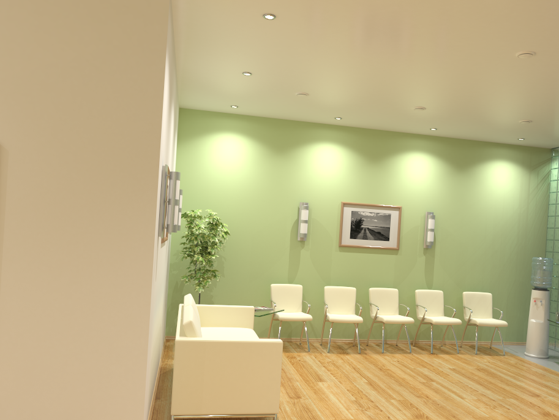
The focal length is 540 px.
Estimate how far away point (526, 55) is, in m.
4.794
